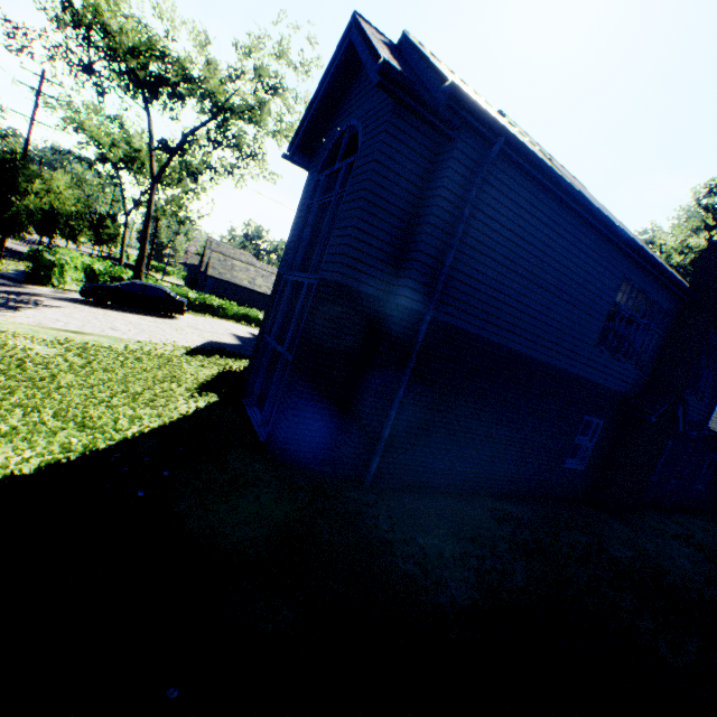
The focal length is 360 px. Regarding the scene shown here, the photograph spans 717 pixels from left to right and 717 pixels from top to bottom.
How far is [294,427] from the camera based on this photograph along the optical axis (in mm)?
6750

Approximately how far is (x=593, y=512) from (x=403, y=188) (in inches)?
398

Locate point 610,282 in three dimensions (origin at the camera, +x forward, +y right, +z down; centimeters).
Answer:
(910, 639, -192)

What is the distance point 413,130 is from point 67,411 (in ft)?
27.1

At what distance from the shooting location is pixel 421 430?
7.48m

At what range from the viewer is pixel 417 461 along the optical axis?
25.1 feet

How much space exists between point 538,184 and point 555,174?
0.42m

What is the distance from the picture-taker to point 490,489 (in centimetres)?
901

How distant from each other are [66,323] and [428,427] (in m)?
13.9

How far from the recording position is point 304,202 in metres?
9.32

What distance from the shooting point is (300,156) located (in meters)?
9.77

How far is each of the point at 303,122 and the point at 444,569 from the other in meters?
10.2

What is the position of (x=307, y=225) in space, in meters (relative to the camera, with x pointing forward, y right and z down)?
(8.53, -1.21, -3.16)

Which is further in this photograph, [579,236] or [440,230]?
[579,236]

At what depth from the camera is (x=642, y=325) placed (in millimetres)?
10359

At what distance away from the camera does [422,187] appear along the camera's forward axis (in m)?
6.71

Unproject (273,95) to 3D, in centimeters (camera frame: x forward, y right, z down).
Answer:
(2386, -563, -1748)

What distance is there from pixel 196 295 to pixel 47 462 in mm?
28436

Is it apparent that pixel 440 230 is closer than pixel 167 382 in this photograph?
Yes

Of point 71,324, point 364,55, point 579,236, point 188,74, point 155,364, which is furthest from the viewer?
point 188,74

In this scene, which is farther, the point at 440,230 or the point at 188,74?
the point at 188,74

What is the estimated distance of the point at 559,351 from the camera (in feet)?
29.1

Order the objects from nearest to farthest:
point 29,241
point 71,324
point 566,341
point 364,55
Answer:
1. point 364,55
2. point 566,341
3. point 71,324
4. point 29,241
